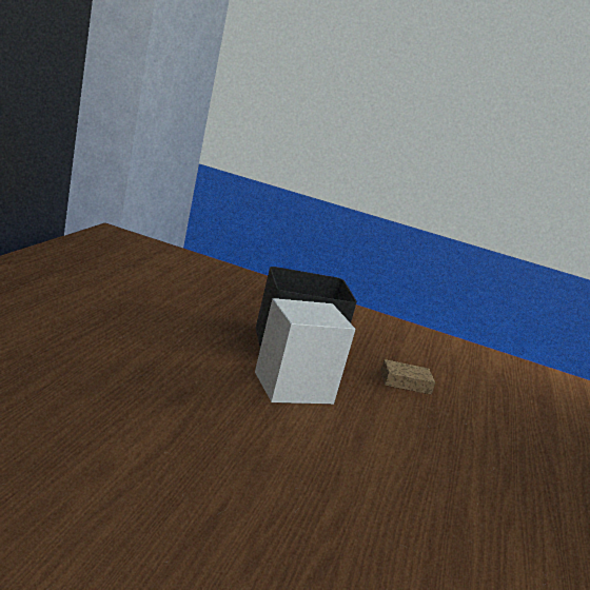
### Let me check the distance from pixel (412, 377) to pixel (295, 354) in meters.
0.190

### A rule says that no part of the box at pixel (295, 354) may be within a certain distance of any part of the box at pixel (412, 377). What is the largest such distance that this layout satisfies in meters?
0.090

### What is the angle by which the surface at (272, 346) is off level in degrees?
90

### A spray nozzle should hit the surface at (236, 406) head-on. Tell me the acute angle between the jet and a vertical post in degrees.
0

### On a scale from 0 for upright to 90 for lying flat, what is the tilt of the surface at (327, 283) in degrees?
0

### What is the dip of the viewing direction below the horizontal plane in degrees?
20

